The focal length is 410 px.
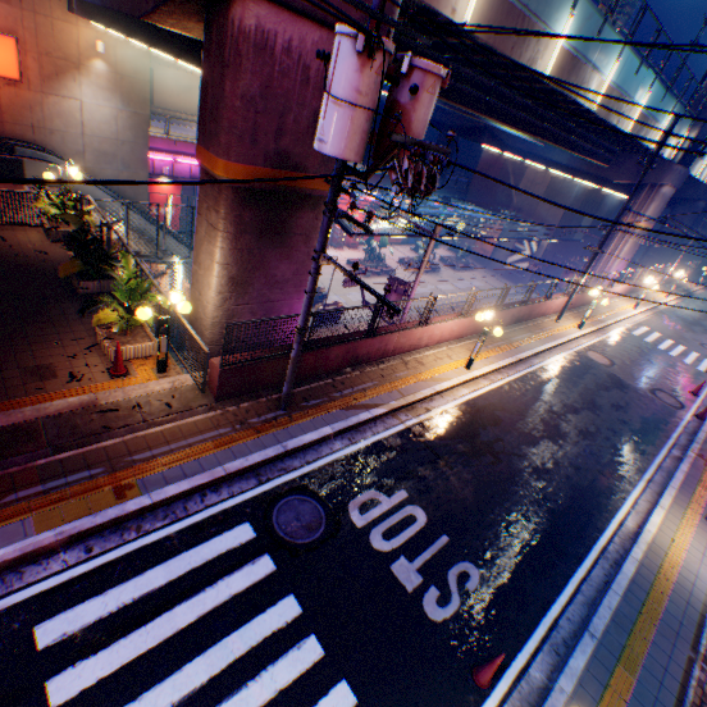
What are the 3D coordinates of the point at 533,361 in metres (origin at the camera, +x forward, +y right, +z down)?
(17.04, 7.66, 0.35)

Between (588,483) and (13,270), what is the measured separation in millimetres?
17308

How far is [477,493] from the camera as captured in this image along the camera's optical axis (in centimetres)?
1000

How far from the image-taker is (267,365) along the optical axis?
10.3m

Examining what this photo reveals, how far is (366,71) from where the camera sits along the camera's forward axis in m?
5.54

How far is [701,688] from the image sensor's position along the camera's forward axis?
722 cm

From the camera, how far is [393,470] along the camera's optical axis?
32.5ft

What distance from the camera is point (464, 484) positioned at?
1013cm

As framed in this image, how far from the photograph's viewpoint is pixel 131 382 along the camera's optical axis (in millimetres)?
9547

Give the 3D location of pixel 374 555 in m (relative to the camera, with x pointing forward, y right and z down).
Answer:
(7.99, 0.43, 3.89)

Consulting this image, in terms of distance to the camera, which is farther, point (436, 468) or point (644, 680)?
point (436, 468)

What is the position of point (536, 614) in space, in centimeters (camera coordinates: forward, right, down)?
(782, 352, 499)

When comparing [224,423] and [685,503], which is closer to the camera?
[224,423]

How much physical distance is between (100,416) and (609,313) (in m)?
27.8

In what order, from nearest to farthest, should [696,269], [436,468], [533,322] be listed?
[436,468]
[533,322]
[696,269]

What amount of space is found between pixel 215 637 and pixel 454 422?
8035mm

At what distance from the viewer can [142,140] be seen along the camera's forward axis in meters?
22.3

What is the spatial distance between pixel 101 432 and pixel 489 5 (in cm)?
1449

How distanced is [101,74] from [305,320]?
65.1 feet

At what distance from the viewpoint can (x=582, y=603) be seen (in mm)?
8222

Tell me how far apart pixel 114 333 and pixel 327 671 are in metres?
8.44

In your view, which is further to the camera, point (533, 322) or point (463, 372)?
point (533, 322)

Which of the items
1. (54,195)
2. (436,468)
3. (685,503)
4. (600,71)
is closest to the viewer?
(436,468)
